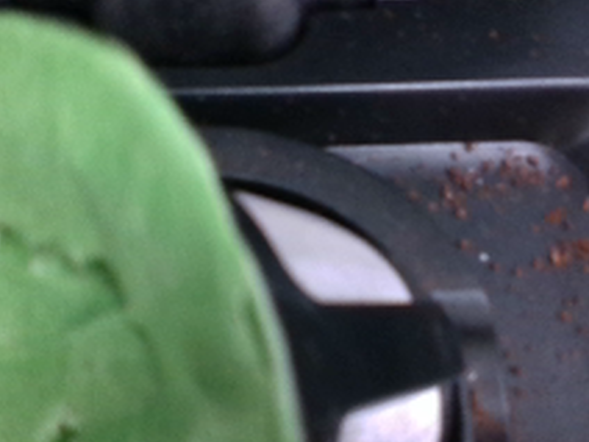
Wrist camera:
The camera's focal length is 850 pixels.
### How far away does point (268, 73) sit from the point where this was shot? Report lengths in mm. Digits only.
89

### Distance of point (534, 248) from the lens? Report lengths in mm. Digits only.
91

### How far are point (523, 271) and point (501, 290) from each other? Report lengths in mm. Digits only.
3

